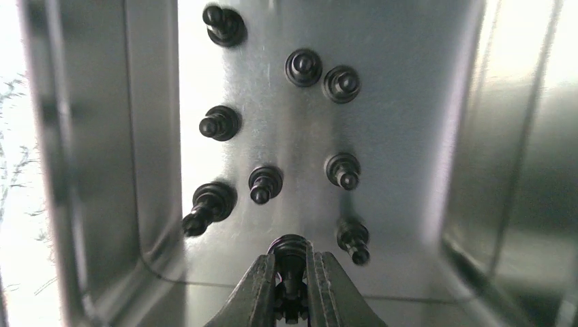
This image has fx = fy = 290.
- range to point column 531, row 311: 13 centimeters
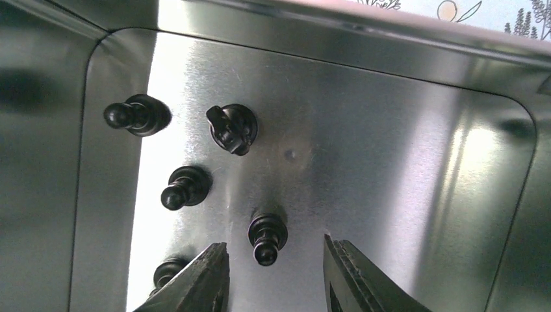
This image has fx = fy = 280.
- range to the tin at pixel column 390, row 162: 11 centimeters
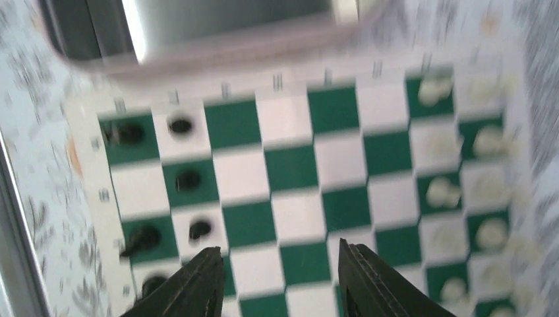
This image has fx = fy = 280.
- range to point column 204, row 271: 8 centimeters
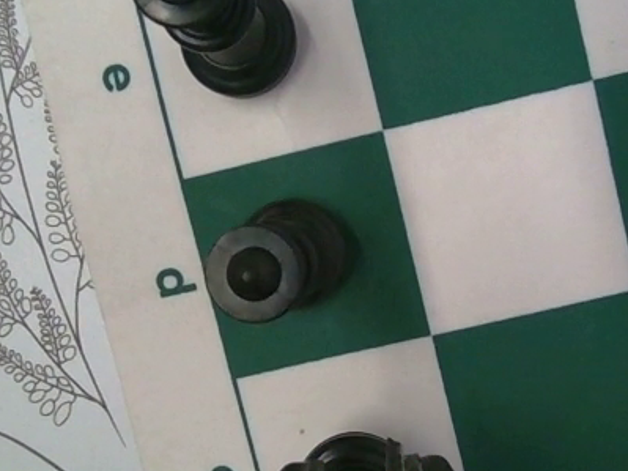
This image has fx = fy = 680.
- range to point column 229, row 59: 11 centimeters
